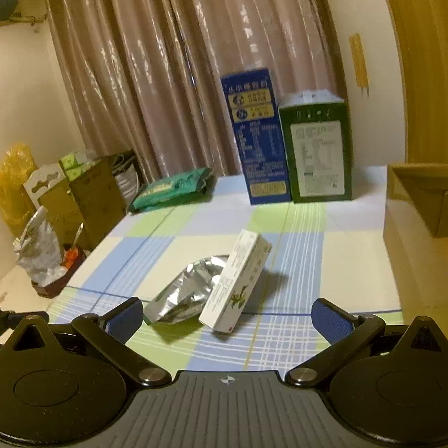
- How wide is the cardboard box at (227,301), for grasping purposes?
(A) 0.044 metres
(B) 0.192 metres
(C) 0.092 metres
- A
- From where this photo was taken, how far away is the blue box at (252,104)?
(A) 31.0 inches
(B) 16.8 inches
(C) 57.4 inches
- B
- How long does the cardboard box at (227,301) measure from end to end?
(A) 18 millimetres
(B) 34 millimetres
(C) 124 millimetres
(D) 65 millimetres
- C
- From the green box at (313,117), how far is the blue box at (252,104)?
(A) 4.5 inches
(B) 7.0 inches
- A
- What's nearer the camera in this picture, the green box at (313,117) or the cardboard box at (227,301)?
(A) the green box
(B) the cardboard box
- B
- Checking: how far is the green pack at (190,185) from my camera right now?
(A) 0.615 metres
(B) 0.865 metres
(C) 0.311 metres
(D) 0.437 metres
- A
